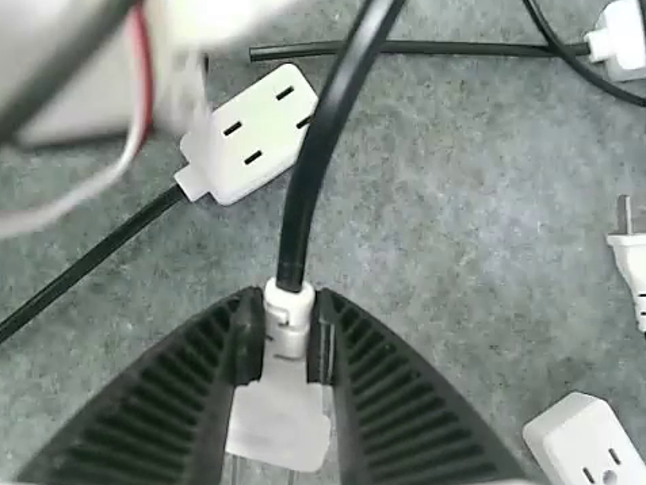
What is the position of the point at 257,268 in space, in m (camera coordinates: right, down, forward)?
(-0.024, 0.010, 0.228)

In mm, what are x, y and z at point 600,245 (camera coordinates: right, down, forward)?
(111, 1, 244)

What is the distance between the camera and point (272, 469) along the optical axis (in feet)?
0.74

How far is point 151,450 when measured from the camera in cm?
8.6

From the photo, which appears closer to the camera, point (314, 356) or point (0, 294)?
point (314, 356)

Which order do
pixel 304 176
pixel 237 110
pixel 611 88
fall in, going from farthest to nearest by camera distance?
pixel 611 88 > pixel 237 110 > pixel 304 176

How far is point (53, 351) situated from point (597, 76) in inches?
8.95

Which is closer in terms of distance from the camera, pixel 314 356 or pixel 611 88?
pixel 314 356

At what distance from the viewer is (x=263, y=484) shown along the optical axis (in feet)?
0.75

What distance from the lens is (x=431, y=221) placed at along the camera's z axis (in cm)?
23.6

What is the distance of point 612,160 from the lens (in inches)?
9.67

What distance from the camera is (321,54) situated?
0.753 feet

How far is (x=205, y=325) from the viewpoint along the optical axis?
0.12 m

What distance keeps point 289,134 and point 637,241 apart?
0.14 metres

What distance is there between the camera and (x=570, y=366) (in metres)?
0.24

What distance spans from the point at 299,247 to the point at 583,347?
0.17 metres

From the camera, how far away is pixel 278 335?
128mm

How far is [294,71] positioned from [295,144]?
1.03 inches

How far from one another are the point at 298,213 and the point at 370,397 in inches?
1.49

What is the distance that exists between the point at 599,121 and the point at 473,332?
100mm

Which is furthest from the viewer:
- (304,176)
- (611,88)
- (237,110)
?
(611,88)

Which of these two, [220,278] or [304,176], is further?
[220,278]

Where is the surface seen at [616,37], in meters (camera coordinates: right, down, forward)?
(0.113, -0.079, 0.230)
